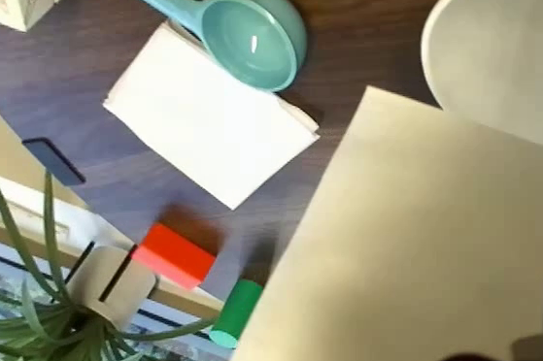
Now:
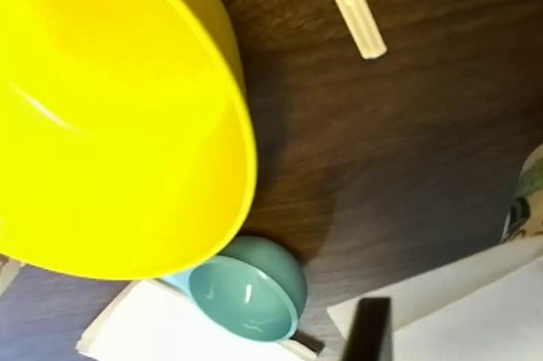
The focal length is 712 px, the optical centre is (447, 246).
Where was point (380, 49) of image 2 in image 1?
out of view
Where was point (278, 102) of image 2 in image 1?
out of view
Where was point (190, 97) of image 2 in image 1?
out of view
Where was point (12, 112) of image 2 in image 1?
out of view
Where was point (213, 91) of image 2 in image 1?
out of view
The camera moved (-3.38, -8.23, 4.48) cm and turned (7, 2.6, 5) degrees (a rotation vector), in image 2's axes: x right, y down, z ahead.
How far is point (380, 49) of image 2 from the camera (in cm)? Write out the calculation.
Same point in image 1: out of view, so can't triangulate
Depth by eye ≈ 28.7 cm
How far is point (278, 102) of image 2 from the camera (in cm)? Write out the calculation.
Same point in image 1: out of view, so can't triangulate
Depth by eye ≈ 31.6 cm
